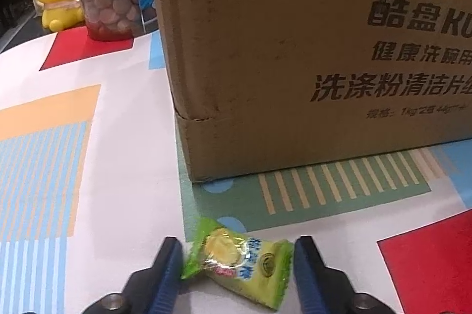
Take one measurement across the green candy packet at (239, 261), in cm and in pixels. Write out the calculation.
Real size ≈ 4.0 cm
Opposite edges: (192, 245), (289, 278)
Size in the image = sqrt((289 - 192)^2 + (278 - 245)^2) = 102 px
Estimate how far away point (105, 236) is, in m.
0.131
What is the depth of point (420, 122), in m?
0.140
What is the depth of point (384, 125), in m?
0.136
